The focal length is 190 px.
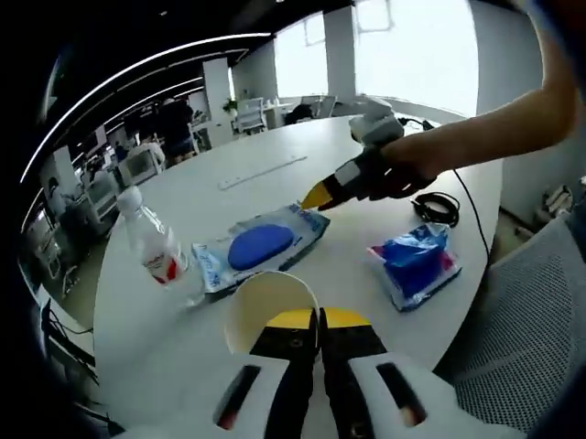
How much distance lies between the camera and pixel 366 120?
0.789 ft

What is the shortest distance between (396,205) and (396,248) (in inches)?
5.81

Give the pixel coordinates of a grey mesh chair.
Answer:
(536, 337)

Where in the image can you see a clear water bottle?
(154, 241)

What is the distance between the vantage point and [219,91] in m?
3.974

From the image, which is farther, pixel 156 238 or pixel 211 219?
pixel 211 219

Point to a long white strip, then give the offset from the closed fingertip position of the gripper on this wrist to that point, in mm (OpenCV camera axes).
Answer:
(261, 171), offset (-148, -211, 424)

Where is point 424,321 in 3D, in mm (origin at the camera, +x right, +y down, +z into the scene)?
(136, 116, 185)

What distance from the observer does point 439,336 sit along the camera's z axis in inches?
6.47

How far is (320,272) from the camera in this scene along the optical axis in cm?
26.2

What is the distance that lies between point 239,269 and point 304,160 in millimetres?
426

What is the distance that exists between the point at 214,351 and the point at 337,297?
170 millimetres

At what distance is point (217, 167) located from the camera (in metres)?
0.638

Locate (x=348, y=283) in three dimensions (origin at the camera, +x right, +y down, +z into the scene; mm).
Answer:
(48, 76, 244)

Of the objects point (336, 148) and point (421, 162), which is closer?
point (421, 162)

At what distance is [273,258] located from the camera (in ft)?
0.926

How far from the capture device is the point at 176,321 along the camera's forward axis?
0.201 meters

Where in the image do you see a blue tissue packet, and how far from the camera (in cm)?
(416,265), 21.4 cm

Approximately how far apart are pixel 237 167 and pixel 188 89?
589.0 centimetres

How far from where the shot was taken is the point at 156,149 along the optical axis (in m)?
1.620

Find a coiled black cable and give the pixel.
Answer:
(438, 207)

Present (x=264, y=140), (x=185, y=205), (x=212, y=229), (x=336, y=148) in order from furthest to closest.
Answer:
(x=264, y=140) → (x=336, y=148) → (x=185, y=205) → (x=212, y=229)

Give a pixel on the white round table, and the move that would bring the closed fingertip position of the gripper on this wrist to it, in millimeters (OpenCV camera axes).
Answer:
(348, 238), offset (61, -30, 184)
